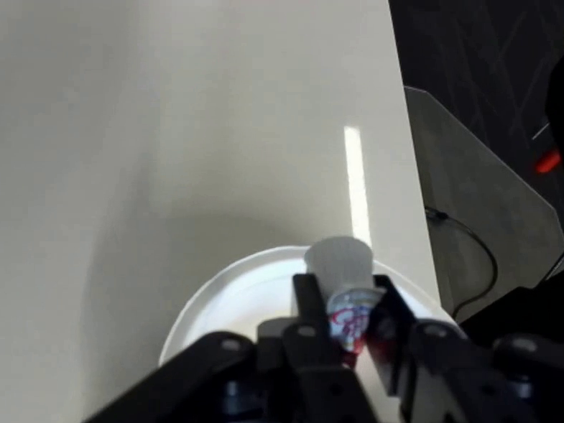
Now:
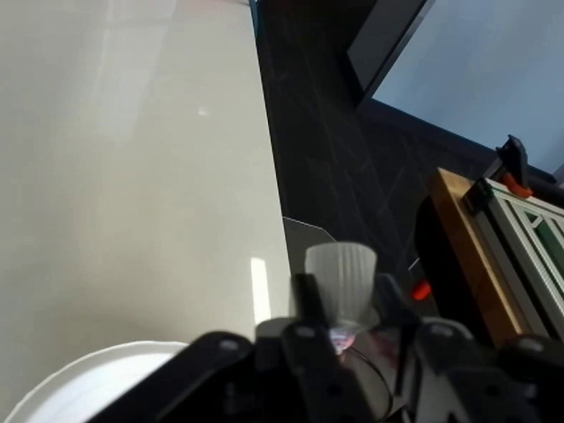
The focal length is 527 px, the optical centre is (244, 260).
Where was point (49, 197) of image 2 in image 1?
[170, 92]
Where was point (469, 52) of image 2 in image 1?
out of view
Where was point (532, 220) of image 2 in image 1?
out of view
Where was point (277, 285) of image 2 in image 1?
[403, 173]
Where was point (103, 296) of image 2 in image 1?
[233, 195]
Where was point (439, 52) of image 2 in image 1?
out of view
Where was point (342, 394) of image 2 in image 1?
on the gripper
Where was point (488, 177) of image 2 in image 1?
out of view
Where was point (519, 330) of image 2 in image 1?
out of view
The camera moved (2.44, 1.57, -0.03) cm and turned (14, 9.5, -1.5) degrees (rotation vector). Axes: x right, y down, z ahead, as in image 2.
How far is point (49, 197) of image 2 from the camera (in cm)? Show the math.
In image 1: (170, 92)
Lens distortion: small
With the camera's turn undone = (170, 92) rotated by (-14, -9.5, 1.5) degrees = (86, 220)
Shift in x = 86 - 49 = 37 px
Pixels from centre = 86 - 244 = -158 px
Depth = (focal length * move right - pixels from centre * move ahead) / shift = (527 * 2.44 - (-158) * (-0.03)) / 37 = (1285.88 - 4.74) / 37 = 1281.14 / 37 = 34.6 cm
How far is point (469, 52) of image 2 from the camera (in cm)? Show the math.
In image 1: out of view, so can't triangulate
Depth by eye ~ 255.1 cm
